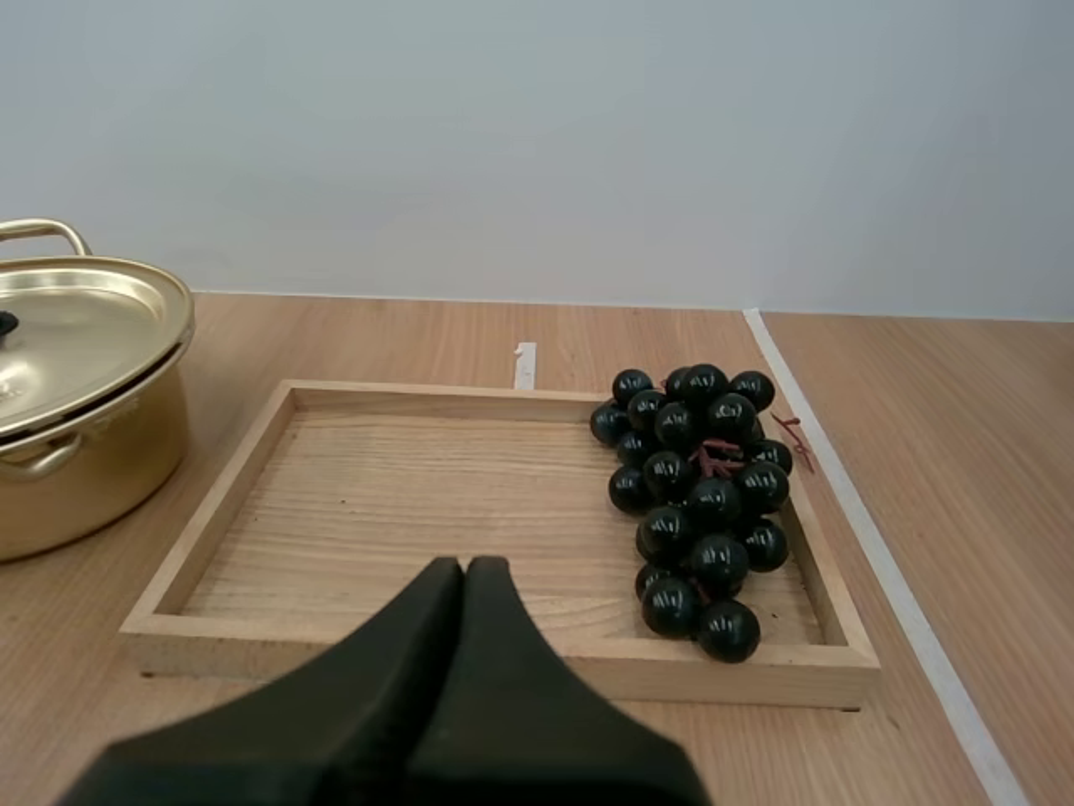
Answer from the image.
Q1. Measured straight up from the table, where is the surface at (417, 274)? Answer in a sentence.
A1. The surface at (417, 274) is 0.019 metres above the table.

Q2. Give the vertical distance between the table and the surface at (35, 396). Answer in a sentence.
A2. Measured up from the table, the surface at (35, 396) is at 0.070 metres.

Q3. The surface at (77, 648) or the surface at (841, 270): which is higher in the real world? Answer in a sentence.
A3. The one that's higher is the surface at (841, 270).

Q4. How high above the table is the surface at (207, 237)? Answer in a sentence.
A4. Measured up from the table, the surface at (207, 237) is at 0.043 metres.

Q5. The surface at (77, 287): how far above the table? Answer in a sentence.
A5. Measured up from the table, the surface at (77, 287) is at 0.069 metres.

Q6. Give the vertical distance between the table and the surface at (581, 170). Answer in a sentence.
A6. The surface at (581, 170) is 0.097 metres above the table.

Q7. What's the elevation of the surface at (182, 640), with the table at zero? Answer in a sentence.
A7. The surface at (182, 640) is 0.020 metres above the table.

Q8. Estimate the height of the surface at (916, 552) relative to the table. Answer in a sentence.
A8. Relative to the table, the height of the surface at (916, 552) is 0.000 metres.

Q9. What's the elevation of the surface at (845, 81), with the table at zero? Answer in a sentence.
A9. The surface at (845, 81) is 0.156 metres above the table.

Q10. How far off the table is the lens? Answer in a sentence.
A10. The lens's height over the table is 0.220 metres.

